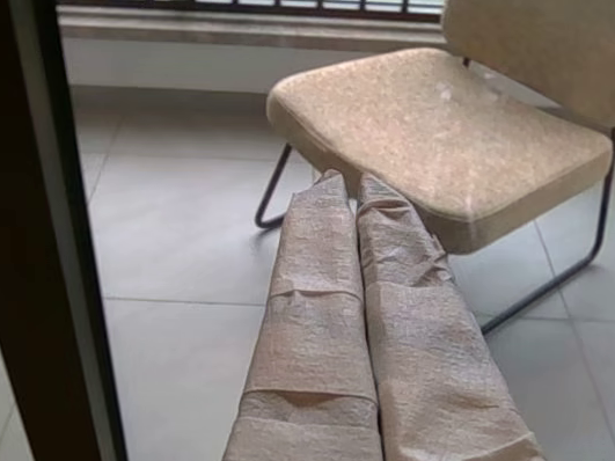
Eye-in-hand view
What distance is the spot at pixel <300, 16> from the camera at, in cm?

The depth is 209.5 centimetres.

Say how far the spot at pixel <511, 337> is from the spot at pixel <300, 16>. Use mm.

About 1074 millimetres, straight-line.

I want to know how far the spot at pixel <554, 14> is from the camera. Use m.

That's 1.503 metres.

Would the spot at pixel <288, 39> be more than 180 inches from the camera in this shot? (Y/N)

N

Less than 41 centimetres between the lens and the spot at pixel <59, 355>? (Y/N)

N

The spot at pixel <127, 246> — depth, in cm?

Roughly 173.5 centimetres from the viewpoint.

